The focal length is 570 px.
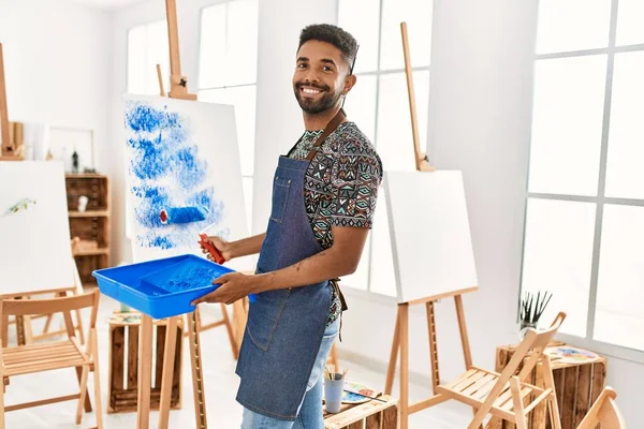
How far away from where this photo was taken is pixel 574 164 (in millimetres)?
3047

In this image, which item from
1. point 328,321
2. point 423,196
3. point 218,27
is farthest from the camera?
point 218,27

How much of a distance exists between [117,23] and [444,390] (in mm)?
5593

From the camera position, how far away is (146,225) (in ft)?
7.91

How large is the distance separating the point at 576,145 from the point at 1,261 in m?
3.02

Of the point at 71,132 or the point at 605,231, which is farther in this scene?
the point at 71,132

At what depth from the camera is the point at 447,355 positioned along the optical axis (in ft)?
11.5

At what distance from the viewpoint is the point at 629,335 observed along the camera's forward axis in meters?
2.84

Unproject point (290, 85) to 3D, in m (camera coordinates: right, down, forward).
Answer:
(-0.25, -1.00, 4.46)

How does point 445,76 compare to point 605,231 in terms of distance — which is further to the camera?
point 445,76

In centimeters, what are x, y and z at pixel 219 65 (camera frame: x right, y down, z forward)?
(-94, -137, 529)

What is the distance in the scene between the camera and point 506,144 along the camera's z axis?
3.23 metres

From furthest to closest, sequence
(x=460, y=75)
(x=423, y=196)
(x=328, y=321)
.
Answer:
(x=460, y=75), (x=423, y=196), (x=328, y=321)

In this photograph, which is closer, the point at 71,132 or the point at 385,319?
the point at 385,319

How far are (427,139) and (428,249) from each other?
97 cm

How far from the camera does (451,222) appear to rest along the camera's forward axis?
2994 mm

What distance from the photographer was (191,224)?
254 centimetres

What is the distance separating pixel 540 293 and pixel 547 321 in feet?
0.51

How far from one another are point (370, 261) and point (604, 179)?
166 cm

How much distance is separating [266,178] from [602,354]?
2.76 m

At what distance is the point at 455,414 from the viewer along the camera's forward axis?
331cm

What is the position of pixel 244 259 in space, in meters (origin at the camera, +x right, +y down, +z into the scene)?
(-0.55, 0.32, 4.09)

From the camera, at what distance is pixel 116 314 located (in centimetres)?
331
